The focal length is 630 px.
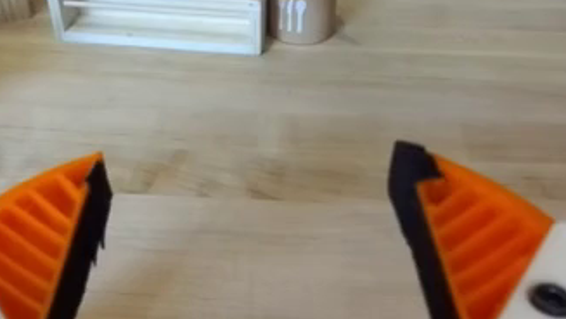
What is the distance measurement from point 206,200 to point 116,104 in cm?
12.7

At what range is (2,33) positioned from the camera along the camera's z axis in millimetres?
552

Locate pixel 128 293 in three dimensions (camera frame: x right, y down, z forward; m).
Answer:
(-0.087, 0.075, 0.356)

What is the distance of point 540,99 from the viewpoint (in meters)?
0.507

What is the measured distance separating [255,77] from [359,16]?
138 millimetres

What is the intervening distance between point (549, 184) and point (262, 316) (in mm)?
219

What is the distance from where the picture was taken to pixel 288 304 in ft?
1.172

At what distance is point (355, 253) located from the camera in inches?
15.21

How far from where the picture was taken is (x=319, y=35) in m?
0.560

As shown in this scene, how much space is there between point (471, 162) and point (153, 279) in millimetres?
232

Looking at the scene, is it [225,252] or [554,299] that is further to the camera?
[225,252]

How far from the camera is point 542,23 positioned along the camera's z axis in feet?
1.946

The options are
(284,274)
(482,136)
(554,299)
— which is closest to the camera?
(554,299)

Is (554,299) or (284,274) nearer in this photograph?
(554,299)

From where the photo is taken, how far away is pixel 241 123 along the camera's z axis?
0.471m

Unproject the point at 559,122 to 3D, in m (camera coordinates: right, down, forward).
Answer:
(0.205, -0.028, 0.488)

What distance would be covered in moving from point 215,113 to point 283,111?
0.168 ft

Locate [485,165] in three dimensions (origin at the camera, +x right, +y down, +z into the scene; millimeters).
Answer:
(139, 4, 450)

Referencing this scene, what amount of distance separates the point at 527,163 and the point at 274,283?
20.4 centimetres

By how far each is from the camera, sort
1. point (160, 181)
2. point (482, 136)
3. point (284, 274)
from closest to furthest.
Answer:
1. point (284, 274)
2. point (160, 181)
3. point (482, 136)

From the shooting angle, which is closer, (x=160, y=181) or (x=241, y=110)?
(x=160, y=181)

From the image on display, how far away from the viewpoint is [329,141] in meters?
0.461

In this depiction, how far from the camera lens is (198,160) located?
439 millimetres
